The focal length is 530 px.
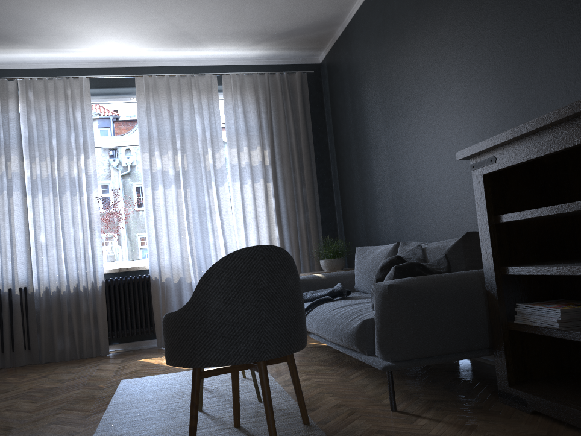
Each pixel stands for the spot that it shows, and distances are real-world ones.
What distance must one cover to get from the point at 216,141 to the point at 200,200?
2.11 ft

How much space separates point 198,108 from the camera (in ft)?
18.4

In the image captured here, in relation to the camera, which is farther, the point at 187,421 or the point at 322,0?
the point at 322,0

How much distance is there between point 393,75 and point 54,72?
3.50m

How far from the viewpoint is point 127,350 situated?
5373 mm

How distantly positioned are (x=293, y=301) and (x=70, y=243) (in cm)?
369

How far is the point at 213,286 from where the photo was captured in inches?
81.6

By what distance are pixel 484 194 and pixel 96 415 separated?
2335 mm

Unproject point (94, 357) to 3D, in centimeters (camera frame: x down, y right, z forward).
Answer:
(134, -188, 511)

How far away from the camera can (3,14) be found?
446 cm

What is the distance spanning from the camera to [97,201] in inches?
210

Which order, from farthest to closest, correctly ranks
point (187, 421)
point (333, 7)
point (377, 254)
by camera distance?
point (333, 7)
point (377, 254)
point (187, 421)

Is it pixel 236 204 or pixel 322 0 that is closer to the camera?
pixel 322 0

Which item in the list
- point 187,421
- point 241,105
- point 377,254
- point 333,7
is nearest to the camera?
point 187,421

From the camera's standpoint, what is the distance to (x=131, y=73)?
18.7 feet

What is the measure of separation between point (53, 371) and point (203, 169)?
236 cm

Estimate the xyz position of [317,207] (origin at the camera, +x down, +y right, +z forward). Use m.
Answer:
(-0.11, 0.29, 5.79)

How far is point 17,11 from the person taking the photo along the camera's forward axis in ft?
14.6

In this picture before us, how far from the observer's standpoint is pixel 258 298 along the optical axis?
2.10 meters

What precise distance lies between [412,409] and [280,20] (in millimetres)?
3857

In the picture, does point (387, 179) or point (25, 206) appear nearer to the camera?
point (387, 179)

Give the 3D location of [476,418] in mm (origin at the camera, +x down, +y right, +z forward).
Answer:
(843, 781, 2229)

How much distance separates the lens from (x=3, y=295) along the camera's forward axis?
5048mm
